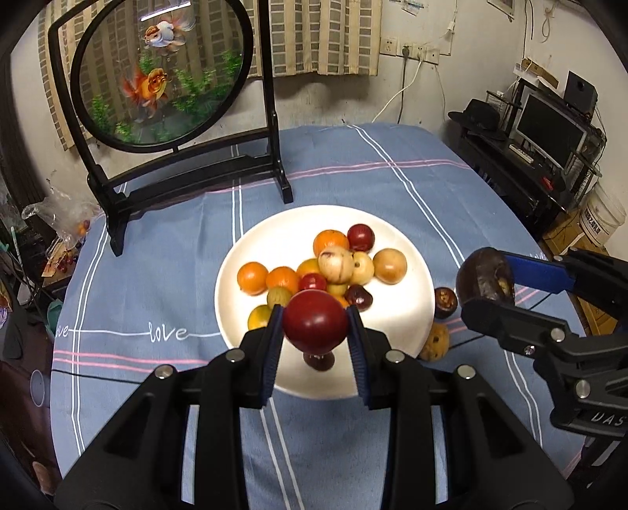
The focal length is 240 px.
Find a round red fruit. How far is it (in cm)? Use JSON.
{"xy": [314, 319], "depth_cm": 10.3}
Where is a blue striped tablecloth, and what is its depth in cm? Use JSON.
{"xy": [353, 165], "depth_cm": 45.2}
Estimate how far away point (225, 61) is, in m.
0.26
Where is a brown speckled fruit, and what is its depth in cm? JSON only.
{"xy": [436, 342], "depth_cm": 22.7}
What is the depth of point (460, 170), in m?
0.46
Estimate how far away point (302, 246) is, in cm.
33.1
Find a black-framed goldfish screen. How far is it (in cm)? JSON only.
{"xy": [157, 75], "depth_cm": 22.6}
